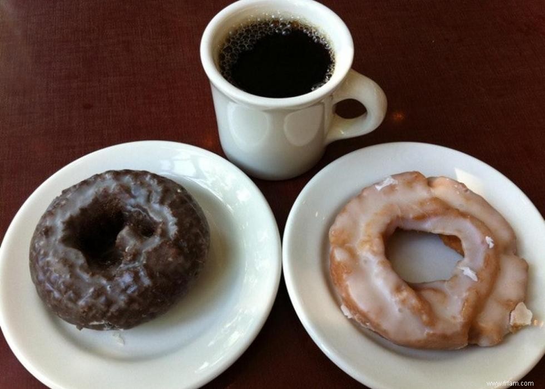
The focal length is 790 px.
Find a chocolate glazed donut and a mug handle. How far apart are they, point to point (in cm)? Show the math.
Chocolate glazed donut: at (118, 249), depth ≈ 38.6 cm
Mug handle: at (364, 97), depth ≈ 41.0 cm
Gap in the image plane ≈ 14.6 cm
Depth gap = 41.0 - 38.6 = 2.4 cm
Total distance = sqrt(gap in the image plane^2 + depth gap^2) = sqrt(14.6^2 + 2.4^2) = 14.8 cm
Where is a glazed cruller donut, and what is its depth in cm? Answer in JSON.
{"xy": [432, 301], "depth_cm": 37.5}
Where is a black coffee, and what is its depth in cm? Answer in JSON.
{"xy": [276, 59], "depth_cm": 41.9}
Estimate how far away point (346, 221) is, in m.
0.397
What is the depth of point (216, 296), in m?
0.397
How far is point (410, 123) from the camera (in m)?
0.474
